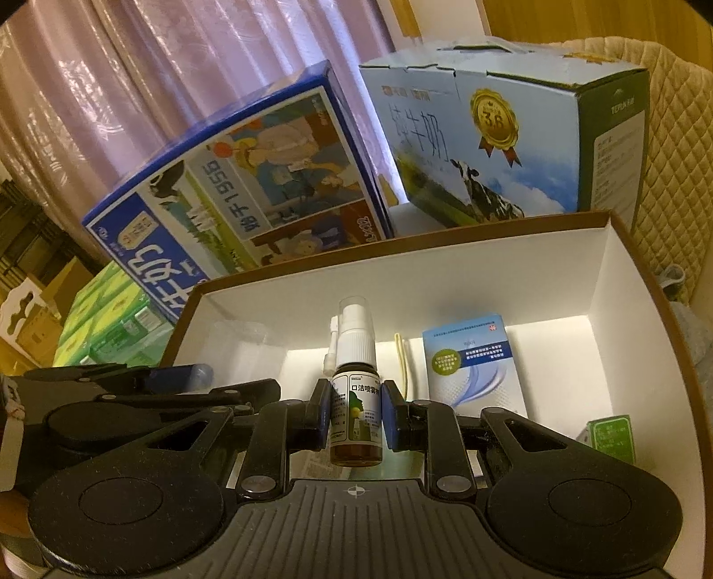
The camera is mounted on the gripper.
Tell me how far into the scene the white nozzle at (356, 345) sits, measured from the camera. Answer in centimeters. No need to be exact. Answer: roughly 15 cm
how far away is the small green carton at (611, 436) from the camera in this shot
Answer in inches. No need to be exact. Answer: roughly 6 in
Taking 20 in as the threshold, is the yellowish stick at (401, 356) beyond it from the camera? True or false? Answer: false
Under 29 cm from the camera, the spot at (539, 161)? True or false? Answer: true
